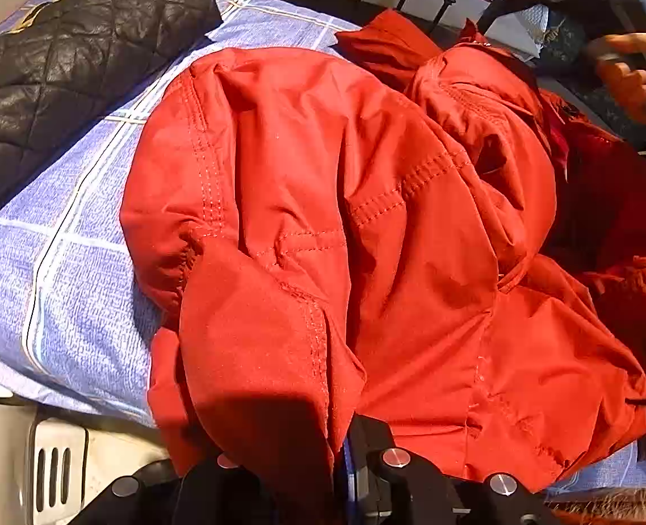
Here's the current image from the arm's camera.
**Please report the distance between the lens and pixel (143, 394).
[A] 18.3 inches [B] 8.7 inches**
[B]

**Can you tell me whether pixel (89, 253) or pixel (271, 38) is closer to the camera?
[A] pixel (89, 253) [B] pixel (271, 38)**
[A]

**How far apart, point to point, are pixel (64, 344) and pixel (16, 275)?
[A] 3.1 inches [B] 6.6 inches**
[A]

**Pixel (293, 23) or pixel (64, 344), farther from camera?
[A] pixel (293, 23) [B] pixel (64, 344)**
[A]

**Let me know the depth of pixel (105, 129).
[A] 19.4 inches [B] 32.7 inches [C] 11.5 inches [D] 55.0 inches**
[C]

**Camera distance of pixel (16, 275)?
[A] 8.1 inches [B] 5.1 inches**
[A]

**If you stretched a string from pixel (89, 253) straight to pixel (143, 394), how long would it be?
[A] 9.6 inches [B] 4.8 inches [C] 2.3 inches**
[B]

